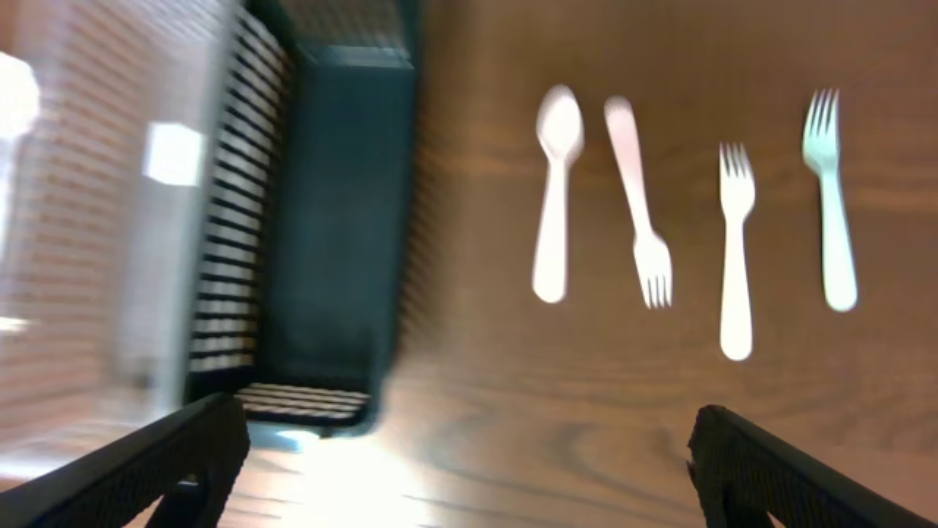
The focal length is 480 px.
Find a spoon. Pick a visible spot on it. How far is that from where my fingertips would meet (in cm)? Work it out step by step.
Where the fingertips would meet: at (463, 436), depth ≈ 9.5 cm
Spoon: at (559, 116), depth ≈ 37.7 cm
Forward = object depth − fingertip depth = 37.7 − 9.5 = 28.2 cm
Right of the fingertips ≈ 7.5 cm
Down from the fingertips ≈ -15.0 cm
Straight-line distance = √(forward² + right² + down²) = √(28.2² + 7.5² + (-15.0)²) = 32.8 cm
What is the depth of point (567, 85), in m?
0.380
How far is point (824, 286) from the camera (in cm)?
35.5
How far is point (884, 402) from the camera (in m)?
0.344
